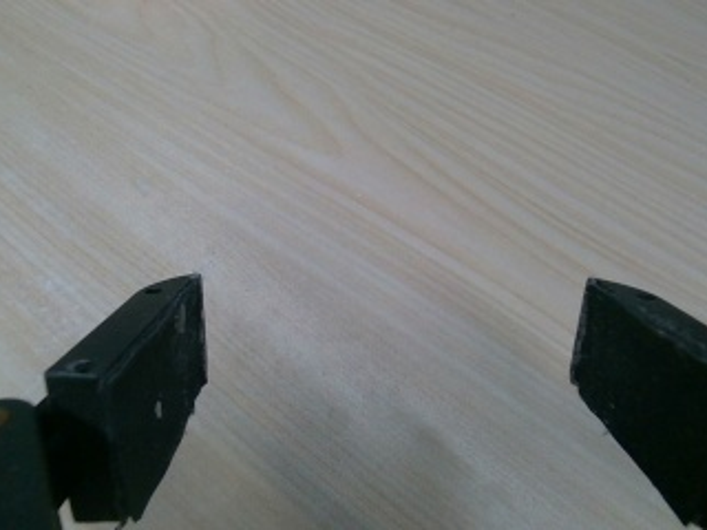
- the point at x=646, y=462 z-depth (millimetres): 78
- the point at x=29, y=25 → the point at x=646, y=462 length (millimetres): 237
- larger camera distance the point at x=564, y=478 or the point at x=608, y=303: point at x=564, y=478
